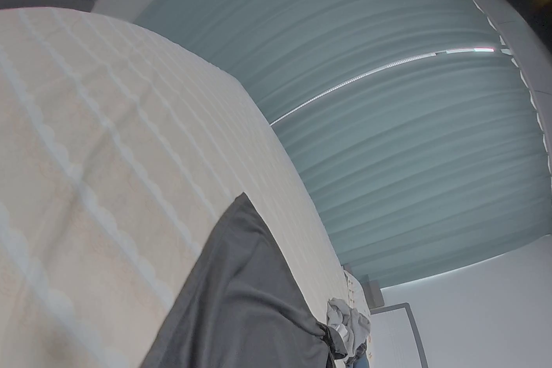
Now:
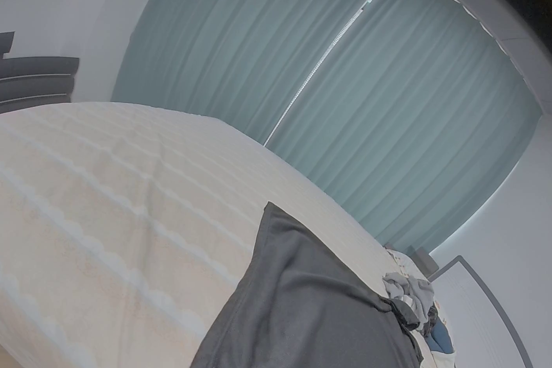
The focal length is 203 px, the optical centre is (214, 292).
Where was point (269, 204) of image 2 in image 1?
[242, 195]
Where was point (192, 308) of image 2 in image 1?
[95, 318]
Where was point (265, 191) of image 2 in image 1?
[245, 177]
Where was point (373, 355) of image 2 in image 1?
out of view
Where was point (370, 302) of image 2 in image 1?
[304, 327]
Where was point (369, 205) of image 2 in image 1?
[345, 224]
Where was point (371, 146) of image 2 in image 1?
[373, 172]
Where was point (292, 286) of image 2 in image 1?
[226, 302]
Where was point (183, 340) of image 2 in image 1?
[75, 356]
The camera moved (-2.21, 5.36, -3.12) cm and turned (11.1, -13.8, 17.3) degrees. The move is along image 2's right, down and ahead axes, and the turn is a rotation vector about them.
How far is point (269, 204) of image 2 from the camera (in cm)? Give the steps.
Same point in image 1: (242, 195)
Lens distortion: too large to triangulate
Estimated depth ≈ 37.8 cm
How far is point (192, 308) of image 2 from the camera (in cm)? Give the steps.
Same point in image 1: (95, 318)
Lens distortion: too large to triangulate
Estimated depth ≈ 17.6 cm
